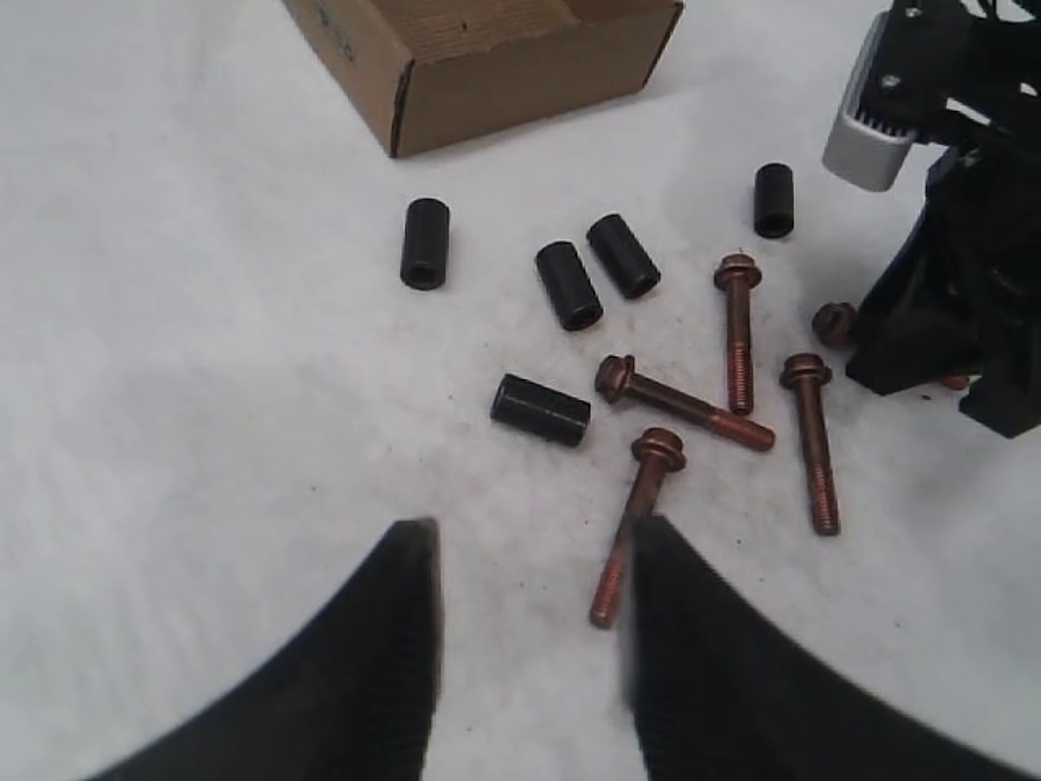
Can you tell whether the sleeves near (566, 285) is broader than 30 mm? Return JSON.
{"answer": false}
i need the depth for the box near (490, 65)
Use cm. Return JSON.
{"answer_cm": 33}
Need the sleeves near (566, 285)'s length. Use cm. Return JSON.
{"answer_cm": 4}
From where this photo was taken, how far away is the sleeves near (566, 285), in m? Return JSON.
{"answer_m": 0.32}
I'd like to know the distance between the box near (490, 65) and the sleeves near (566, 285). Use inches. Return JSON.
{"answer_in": 4}
